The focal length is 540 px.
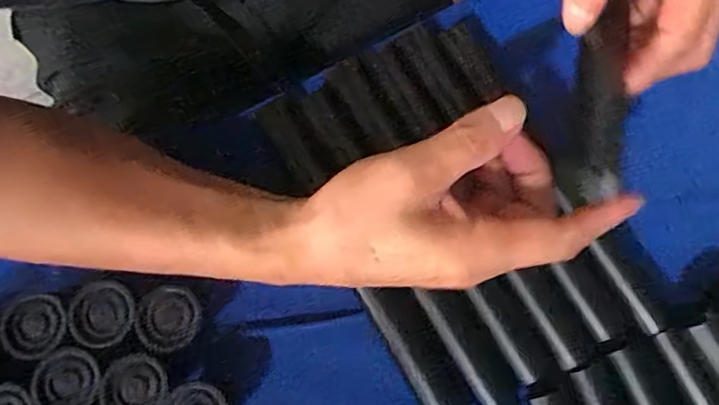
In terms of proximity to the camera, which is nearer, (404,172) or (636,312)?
(404,172)

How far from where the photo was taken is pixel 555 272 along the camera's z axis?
1.040 ft

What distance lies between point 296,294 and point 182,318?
7.1 centimetres

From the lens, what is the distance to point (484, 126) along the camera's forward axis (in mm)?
242

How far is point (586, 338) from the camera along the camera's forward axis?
1.014 feet

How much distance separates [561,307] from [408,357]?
0.307ft

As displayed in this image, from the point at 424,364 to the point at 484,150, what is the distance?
0.133 m

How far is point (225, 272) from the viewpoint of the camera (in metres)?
0.273

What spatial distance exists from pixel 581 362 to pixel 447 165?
15.3 centimetres

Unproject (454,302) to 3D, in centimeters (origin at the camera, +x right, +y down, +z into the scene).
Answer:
(5.5, 5.7, 31.3)

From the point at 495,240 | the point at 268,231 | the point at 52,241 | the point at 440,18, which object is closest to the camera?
the point at 495,240

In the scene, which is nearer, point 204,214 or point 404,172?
point 404,172

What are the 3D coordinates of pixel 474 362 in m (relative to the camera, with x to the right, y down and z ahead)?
(0.065, 0.090, 0.308)

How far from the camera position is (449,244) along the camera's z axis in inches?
9.29

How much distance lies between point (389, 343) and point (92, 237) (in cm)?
17.0

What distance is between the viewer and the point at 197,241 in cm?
27.7

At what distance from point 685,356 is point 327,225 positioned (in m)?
0.216

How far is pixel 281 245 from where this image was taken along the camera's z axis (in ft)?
0.866

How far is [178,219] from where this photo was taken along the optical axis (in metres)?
0.282

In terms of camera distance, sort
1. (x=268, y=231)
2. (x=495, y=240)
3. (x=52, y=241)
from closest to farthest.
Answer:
(x=495, y=240) → (x=268, y=231) → (x=52, y=241)

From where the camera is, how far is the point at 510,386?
0.306 meters

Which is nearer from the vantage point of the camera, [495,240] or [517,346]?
[495,240]

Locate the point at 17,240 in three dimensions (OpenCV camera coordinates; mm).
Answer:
(-172, 19, 286)
